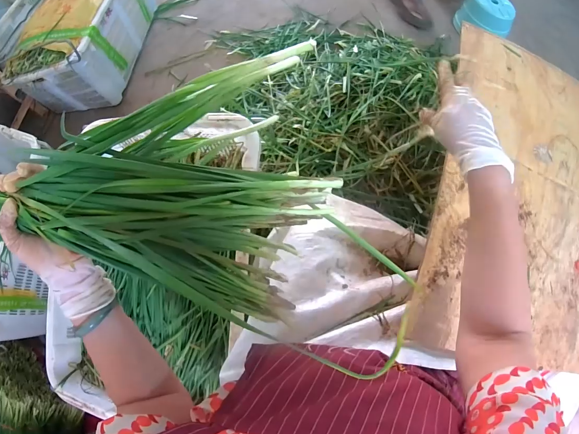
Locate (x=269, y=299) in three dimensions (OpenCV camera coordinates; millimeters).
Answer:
(-21, 87, 333)

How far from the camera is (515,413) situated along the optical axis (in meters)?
0.16

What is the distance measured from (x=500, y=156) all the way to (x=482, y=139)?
26 mm

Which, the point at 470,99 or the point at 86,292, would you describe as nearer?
the point at 86,292

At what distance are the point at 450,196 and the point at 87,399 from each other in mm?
816

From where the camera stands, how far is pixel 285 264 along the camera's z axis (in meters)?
0.47

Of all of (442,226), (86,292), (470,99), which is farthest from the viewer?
(442,226)

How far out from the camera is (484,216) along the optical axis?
0.892ft

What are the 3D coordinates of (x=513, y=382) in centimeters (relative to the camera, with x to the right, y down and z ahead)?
(18.1, 13.7, 18.7)

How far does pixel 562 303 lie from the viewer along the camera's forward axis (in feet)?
1.18

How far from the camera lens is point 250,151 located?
60.1 cm

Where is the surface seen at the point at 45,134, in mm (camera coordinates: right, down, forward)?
(-1060, -341, 1061)

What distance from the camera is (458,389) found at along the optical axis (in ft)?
0.75

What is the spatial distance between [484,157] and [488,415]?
0.23 m

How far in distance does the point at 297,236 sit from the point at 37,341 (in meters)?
1.18

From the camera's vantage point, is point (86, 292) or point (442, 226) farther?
point (442, 226)

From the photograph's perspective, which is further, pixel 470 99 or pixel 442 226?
pixel 442 226

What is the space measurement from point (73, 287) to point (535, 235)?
603 mm

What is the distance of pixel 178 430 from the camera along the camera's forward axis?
20.9cm

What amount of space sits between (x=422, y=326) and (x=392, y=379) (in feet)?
0.51

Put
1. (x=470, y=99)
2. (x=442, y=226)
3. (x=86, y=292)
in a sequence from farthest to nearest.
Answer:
(x=442, y=226) → (x=470, y=99) → (x=86, y=292)

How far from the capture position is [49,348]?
0.54 m

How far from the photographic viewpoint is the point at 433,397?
0.23 metres
